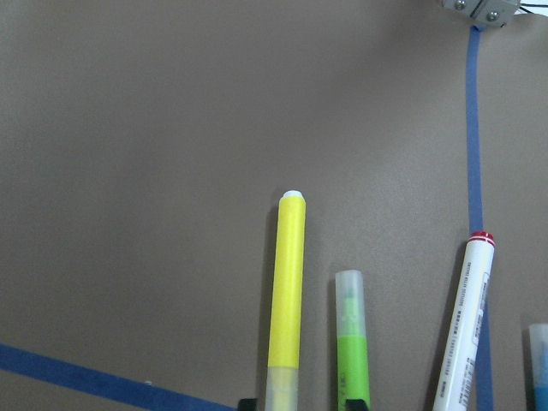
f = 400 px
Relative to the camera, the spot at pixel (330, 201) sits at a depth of 25.1 cm.
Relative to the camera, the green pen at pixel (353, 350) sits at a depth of 20.2 cm.
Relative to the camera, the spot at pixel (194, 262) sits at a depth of 21.7 cm.
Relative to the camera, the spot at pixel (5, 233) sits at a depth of 20.5 cm.
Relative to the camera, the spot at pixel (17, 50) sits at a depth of 26.1 cm.
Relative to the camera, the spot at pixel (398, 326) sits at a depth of 22.2 cm.
